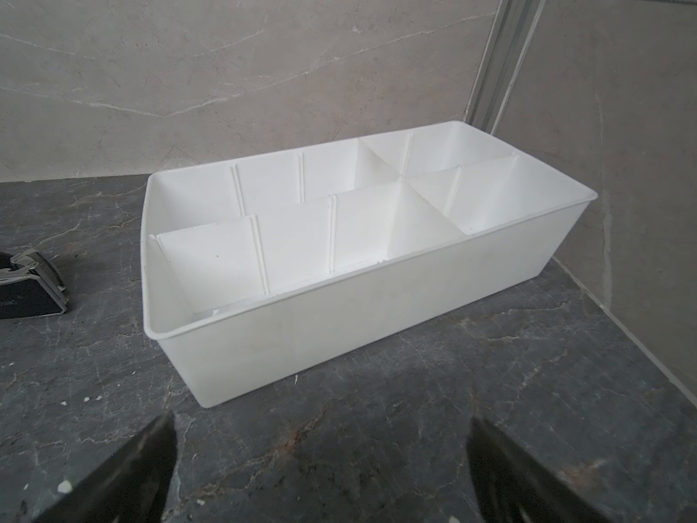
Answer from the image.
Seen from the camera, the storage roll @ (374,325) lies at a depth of 8.2 inches.
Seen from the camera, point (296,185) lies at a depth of 11.5 inches.
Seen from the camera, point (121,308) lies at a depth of 9.1 inches.
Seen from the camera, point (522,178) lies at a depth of 11.3 inches.
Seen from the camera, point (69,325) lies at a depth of 8.5 inches.
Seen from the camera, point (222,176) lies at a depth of 10.1 inches.
